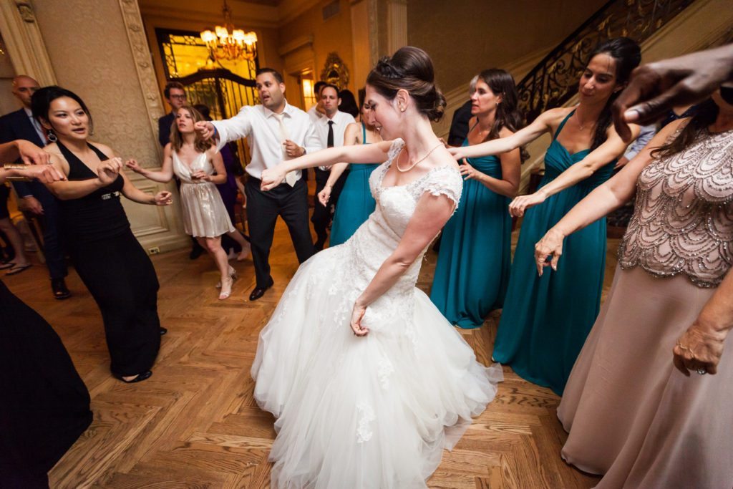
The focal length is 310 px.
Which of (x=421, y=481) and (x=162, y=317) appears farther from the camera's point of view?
(x=162, y=317)

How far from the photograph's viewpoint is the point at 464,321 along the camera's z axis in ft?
7.90

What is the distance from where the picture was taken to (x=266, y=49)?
8.23 metres

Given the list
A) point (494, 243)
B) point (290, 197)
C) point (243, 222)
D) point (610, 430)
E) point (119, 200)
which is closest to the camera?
point (610, 430)

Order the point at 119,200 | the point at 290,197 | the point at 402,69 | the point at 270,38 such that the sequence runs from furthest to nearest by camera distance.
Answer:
the point at 270,38, the point at 290,197, the point at 119,200, the point at 402,69

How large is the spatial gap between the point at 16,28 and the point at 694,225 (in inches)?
205

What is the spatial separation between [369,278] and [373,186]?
389 millimetres

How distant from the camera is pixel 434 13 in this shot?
560cm

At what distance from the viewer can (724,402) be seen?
894mm

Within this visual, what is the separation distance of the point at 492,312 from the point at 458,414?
1.20 metres

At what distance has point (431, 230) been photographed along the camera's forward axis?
41.1 inches

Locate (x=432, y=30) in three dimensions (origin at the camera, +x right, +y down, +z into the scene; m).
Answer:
(1.21, -3.91, 5.70)

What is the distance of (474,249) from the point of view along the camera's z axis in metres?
2.30

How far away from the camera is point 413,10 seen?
17.5 ft

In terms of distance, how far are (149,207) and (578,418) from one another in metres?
4.69

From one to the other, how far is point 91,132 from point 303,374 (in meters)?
1.86

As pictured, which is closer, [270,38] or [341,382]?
[341,382]

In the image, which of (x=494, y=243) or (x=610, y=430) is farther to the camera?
(x=494, y=243)

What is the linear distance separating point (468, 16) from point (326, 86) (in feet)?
14.8

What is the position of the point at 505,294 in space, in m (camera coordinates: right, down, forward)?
(1.12, 0.41, 2.53)

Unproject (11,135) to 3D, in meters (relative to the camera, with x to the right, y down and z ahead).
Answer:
(-3.30, -1.01, 2.91)

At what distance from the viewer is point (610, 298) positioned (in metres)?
1.22

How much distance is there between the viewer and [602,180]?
1572 mm
